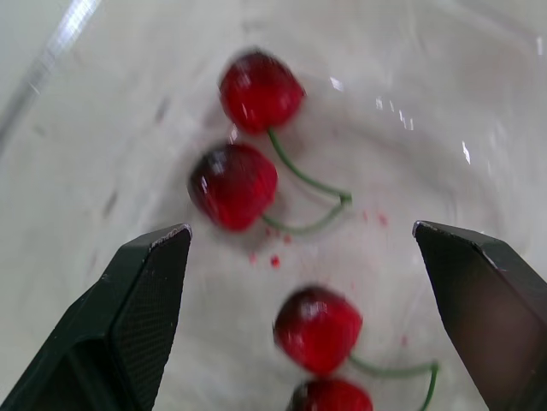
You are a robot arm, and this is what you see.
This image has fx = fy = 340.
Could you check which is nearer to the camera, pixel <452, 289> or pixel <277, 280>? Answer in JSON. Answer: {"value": "pixel <452, 289>"}
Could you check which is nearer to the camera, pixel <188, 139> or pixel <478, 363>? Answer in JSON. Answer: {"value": "pixel <478, 363>"}
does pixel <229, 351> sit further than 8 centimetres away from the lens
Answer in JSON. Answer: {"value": true}
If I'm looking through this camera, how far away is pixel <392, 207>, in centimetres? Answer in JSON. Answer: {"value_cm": 14.7}
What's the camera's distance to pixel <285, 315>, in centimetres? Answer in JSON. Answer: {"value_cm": 13.1}
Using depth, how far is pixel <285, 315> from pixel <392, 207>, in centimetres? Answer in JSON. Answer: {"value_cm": 6.6}
